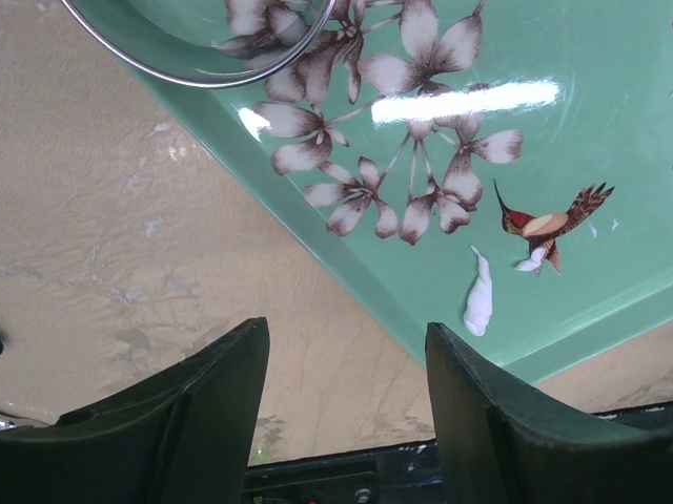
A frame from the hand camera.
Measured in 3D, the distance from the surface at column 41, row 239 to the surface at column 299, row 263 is 12 cm.
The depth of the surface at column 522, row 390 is 9 cm.
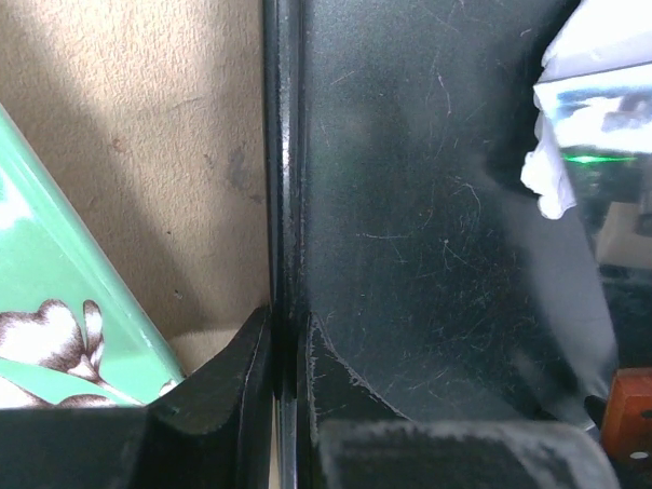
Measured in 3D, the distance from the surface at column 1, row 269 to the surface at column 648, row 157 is 19 cm.
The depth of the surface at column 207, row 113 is 11 cm.
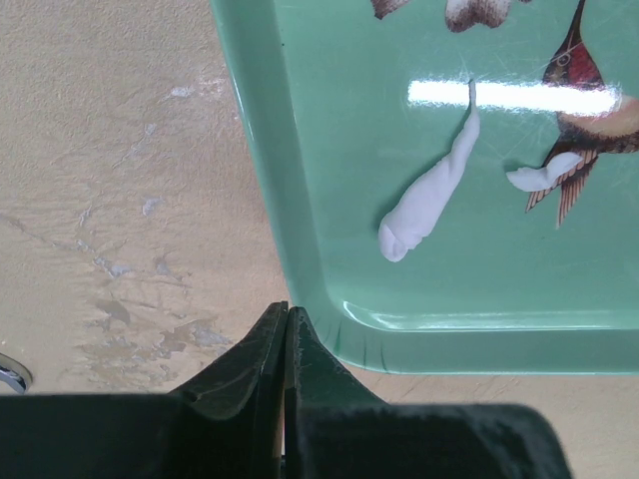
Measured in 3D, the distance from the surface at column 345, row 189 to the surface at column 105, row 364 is 20 cm.
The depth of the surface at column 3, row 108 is 14 cm.
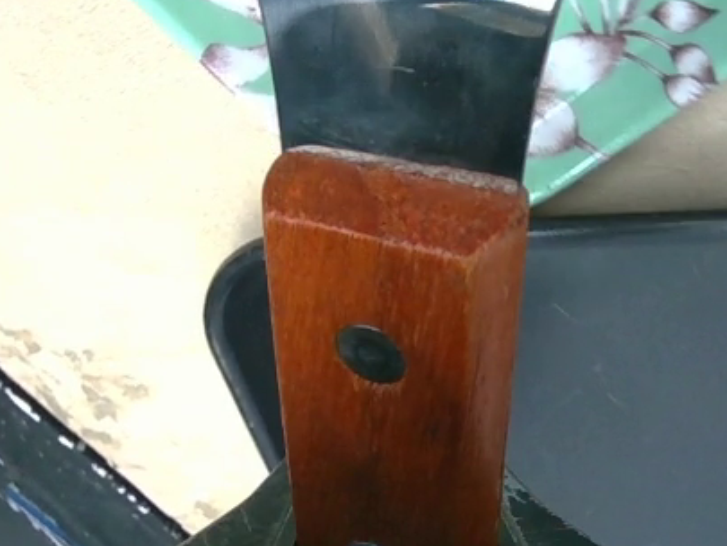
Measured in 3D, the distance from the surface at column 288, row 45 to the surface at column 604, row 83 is 13 cm.
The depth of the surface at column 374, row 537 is 9 cm.
